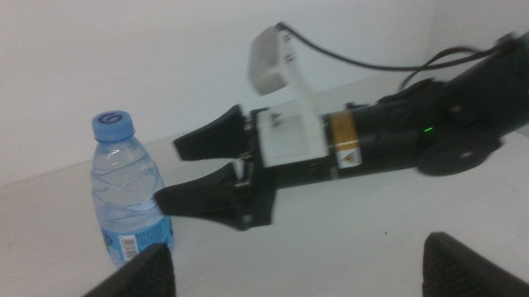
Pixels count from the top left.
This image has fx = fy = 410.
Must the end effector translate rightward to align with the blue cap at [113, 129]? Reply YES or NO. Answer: NO
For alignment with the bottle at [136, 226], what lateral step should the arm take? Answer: Best guess: 14.4 cm left.
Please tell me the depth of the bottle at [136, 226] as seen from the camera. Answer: About 37.8 cm from the camera.
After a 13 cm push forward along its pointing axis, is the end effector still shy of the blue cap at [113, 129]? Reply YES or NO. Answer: YES
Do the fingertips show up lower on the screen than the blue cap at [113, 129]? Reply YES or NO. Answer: YES.
